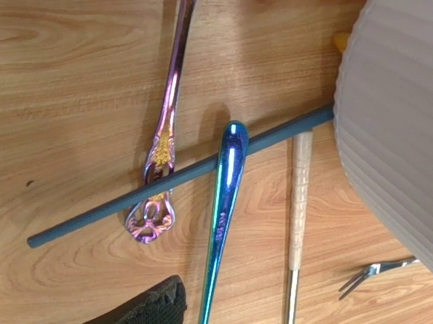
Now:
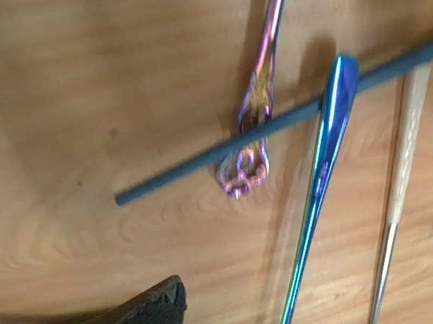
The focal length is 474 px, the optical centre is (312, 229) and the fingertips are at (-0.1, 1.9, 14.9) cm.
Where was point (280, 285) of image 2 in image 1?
out of view
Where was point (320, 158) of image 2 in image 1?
[220, 206]
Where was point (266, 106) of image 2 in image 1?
[169, 161]
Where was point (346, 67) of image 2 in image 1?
[236, 131]
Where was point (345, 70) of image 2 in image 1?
[236, 134]
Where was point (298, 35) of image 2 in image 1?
[196, 106]
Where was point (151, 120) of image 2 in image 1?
[65, 174]
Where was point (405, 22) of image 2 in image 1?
[290, 97]
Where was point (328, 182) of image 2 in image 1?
[229, 229]
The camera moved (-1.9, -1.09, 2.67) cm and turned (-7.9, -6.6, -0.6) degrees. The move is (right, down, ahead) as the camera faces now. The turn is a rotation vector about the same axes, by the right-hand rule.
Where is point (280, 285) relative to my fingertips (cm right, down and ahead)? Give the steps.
In image 1: out of view, so can't triangulate
Depth by eye ≈ 23.2 cm
Right of the camera = (x - centre x) * depth / focal length = (280 - 312) * 23.2 / 474 = -1.6 cm
Down from the camera = (y - centre y) * depth / focal length = (285 - 229) * 23.2 / 474 = 2.7 cm
Offset = (right, down, depth) - fingertips = (-1.6, 2.7, 23.2) - (-0.1, 1.9, 14.9) = (-1.5, 0.8, 8.3) cm
If I closed now, would that point be between the fingertips? no
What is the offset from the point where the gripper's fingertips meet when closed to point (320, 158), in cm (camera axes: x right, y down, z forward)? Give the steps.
In image 1: (220, 206)
Lens distortion: small
Corrected for the turn = (220, 206) rotated by (7.9, 6.6, 0.6) degrees = (275, 140)
Disparity in x = 275 - 320 = -45 px
Pixels from centre = 275 - 312 = -37 px
Depth = (focal length * move right - pixels from centre * move ahead) / disparity = (474 * (-1.9) - (-37) * 2.67) / (-45) = (-900.6 - (-98.79)) / (-45) = -801.81 / (-45) = 17.8 cm
Right of the camera = (x - centre x) * depth / focal length = (320 - 312) * 17.8 / 474 = 0.3 cm
Down from the camera = (y - centre y) * depth / focal length = (158 - 229) * 17.8 / 474 = -2.7 cm
Offset = (right, down, depth) - fingertips = (0.3, -2.7, 17.8) - (-0.1, 1.9, 14.9) = (0.4, -4.6, 2.9) cm
If I closed now, would that point be between the fingertips? no
